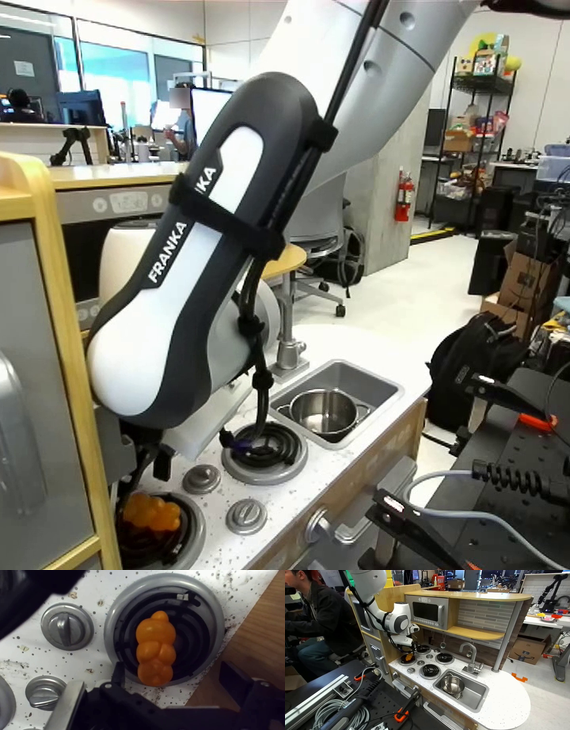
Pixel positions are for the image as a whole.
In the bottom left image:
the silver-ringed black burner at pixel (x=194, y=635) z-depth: 193mm.
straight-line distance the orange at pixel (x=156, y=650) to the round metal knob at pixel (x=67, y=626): 94mm.
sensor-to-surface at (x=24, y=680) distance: 216mm.
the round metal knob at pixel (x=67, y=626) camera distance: 181mm.
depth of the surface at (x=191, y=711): 93mm.
